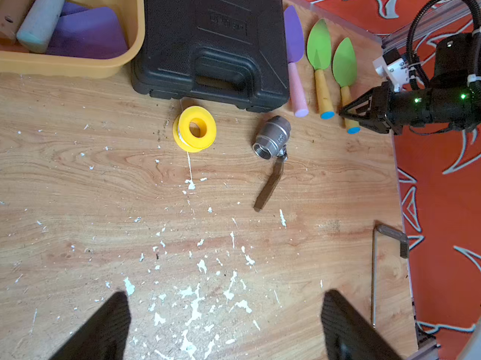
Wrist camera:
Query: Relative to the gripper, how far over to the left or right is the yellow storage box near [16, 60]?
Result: 7.3 in left.
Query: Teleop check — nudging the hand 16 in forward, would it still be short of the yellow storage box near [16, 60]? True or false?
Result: False.
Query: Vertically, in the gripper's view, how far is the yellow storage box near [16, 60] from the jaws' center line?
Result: 2.4 in up.
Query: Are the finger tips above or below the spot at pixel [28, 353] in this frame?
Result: Above.
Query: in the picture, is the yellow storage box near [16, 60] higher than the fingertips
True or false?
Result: True.
